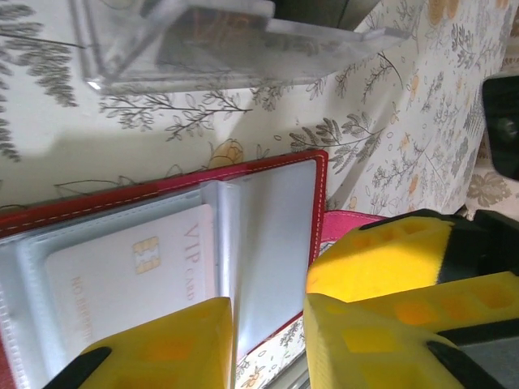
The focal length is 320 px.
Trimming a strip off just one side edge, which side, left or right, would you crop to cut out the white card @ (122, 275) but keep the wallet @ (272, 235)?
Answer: left
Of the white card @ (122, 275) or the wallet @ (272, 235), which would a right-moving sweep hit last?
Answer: the wallet
